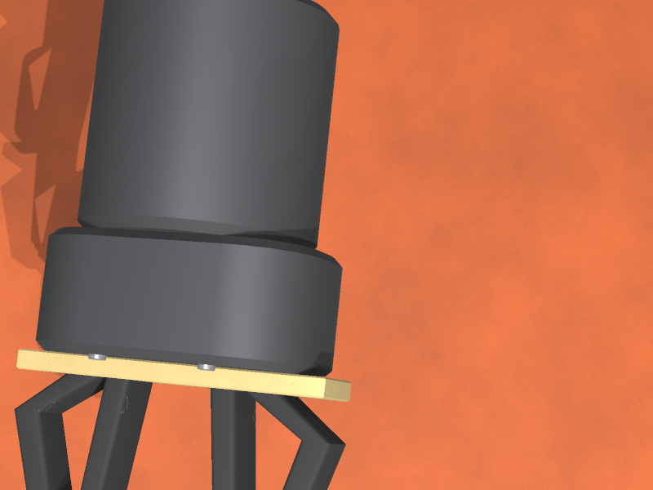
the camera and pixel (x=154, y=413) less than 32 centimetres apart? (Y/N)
N
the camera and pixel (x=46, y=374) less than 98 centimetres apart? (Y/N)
Y
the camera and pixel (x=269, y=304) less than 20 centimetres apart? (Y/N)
N
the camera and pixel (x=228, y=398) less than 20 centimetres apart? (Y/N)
N
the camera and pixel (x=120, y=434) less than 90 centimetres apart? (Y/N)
Y
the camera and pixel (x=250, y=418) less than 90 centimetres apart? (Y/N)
Y
